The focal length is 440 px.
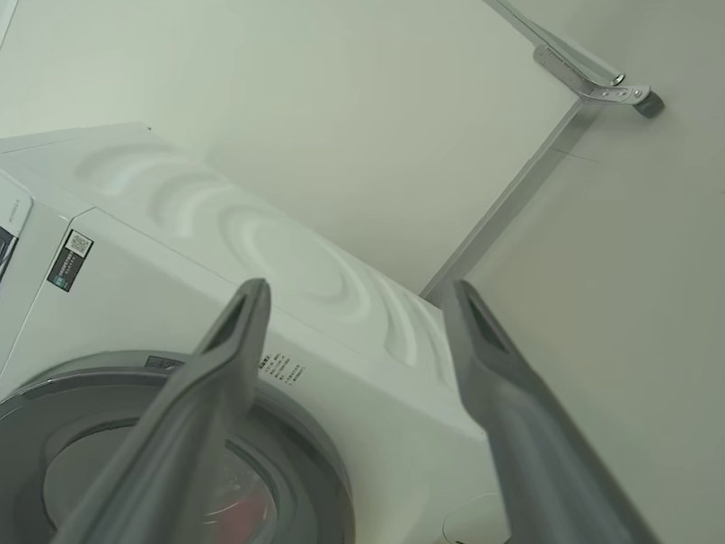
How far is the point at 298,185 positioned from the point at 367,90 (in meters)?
0.24

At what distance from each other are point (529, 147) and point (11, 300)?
98.5 cm

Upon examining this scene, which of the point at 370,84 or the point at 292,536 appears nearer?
the point at 292,536

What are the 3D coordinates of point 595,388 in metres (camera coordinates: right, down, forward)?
(0.334, 0.168, 0.643)

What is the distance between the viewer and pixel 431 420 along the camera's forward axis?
515 mm

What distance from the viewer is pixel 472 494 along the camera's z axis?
1.835ft

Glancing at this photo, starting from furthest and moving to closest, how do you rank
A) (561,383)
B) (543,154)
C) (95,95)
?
(543,154), (95,95), (561,383)

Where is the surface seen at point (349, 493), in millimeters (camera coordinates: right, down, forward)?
(-14, 257, 503)

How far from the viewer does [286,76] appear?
0.90 metres

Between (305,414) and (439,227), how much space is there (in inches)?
26.63

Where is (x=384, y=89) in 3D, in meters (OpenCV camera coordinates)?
(0.044, -0.377, 0.931)

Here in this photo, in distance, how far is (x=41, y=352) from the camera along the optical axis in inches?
16.83

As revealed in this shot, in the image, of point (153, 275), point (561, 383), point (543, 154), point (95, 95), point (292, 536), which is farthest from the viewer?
point (543, 154)

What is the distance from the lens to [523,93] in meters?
0.97

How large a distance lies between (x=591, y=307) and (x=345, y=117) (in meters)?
0.60

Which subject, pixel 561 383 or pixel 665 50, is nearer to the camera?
pixel 561 383

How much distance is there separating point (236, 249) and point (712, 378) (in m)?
0.59

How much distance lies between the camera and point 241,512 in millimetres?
599

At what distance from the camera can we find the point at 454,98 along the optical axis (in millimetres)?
956

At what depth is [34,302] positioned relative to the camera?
16.00 inches

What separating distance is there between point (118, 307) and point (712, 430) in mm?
641

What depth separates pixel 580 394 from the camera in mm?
658

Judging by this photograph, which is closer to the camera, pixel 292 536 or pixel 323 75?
pixel 292 536
